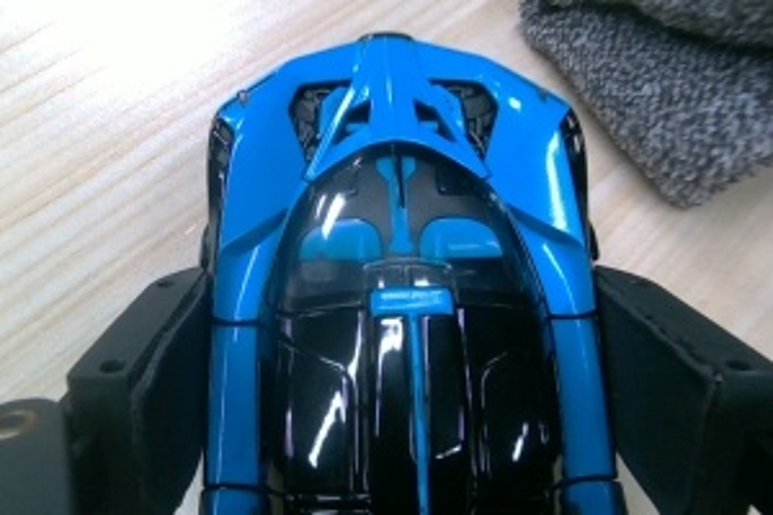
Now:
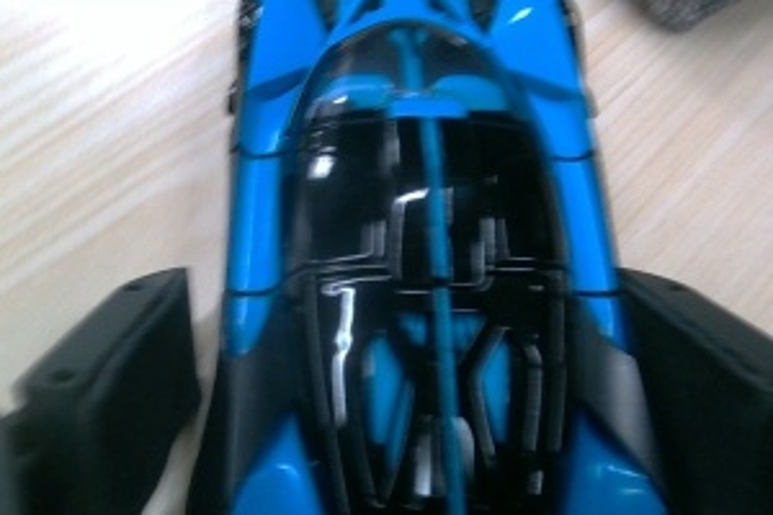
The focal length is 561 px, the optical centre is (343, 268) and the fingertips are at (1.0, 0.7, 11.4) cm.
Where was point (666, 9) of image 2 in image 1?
[671, 187]
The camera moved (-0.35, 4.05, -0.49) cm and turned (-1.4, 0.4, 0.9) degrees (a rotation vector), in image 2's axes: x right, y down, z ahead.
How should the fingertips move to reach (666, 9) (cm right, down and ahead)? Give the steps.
In image 1: (671, 187)
Lens distortion: small
Corrected for the turn = (671, 187) rotated by (1.4, -0.4, -0.9) degrees = (666, 168)
Disparity in y = 168 - 9 = 159 px
Pixels from centre = 168 - 268 = -100 px
Depth = (focal length × move down - pixels from centre × move ahead) / disparity = (561 × 4.05 - (-100) × (-0.49)) / 159 = (2272.05 - 49) / 159 = 2223.05 / 159 = 14.0 cm
Right of the camera = (x - centre x) × depth / focal length = (666 - 343) × 14.0 / 561 = 8.1 cm
Down from the camera = (y - centre y) × depth / focal length = (9 - 268) × 14.0 / 561 = -6.5 cm
From the fingertips = (right, down, depth) - fingertips = (8.1, -6.5, 14.0) - (1.0, 0.7, 11.4) = (7.1, -7.2, 2.6) cm
Between the fingers? no
